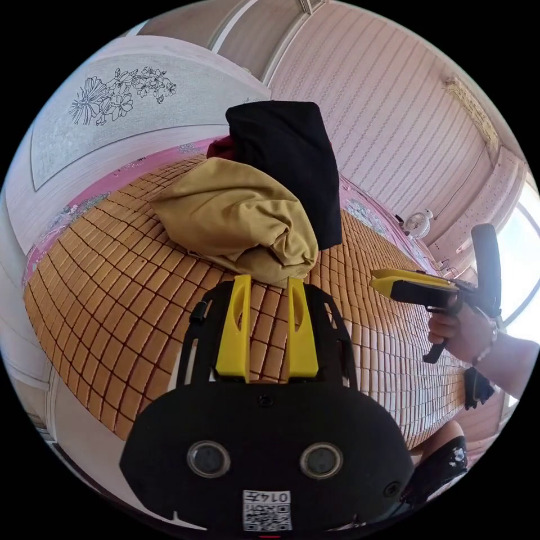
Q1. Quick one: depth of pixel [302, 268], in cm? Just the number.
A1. 26.3

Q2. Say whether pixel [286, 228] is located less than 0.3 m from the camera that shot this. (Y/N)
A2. Y.

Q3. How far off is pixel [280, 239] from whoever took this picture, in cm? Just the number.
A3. 21.5

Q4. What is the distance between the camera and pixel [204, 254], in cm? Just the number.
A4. 24.2

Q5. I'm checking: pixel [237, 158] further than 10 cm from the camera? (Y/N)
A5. Y.

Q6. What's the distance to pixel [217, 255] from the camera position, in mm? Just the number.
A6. 243

